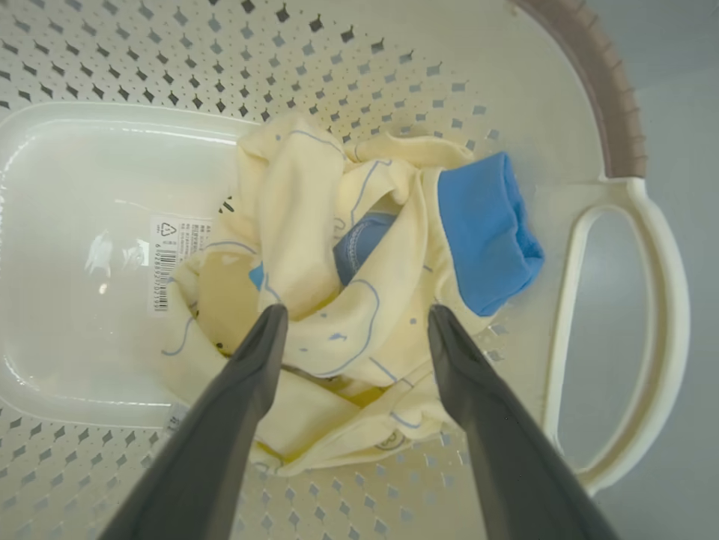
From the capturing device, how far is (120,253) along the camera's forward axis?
0.23 metres

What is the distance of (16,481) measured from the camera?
0.18m

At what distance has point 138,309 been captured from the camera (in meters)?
0.24

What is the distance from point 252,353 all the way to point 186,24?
131mm

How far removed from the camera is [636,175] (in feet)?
0.34

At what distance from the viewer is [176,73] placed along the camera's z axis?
17.2 cm

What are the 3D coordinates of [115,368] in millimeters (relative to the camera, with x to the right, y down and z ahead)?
(-156, 63, 235)

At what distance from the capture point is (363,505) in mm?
180

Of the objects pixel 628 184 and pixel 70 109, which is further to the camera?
pixel 70 109

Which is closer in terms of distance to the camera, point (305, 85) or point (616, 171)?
point (616, 171)

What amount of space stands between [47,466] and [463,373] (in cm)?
23.4

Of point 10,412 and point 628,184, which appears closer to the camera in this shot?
point 628,184

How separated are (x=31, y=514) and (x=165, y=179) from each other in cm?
18.6

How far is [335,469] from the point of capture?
0.20 meters

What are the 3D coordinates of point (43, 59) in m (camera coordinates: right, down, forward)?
(-0.145, -0.096, 0.159)

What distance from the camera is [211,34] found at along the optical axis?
14.3cm

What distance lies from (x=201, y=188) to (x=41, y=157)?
3.53 inches
